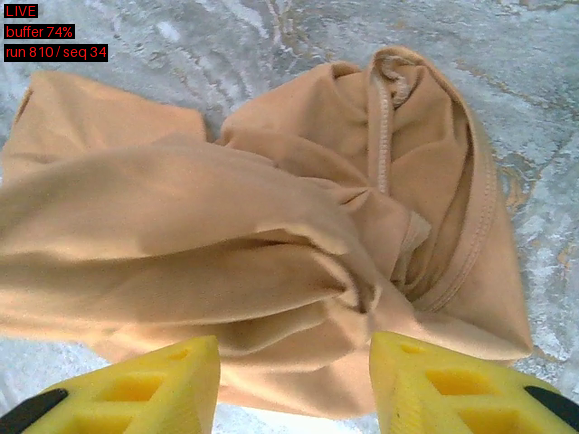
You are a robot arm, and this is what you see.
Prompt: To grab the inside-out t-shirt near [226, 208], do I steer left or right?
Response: Horizontally, the inside-out t-shirt near [226, 208] is offset from the gripper to the left.

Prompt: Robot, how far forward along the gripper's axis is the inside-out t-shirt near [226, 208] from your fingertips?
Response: The approach-axis offset between the TCP and the inside-out t-shirt near [226, 208] is 3.2 cm.

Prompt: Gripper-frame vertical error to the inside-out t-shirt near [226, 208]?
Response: On the wrist cam picture, the inside-out t-shirt near [226, 208] is away from where the fingers aim, vertically, by 2.7 cm up.

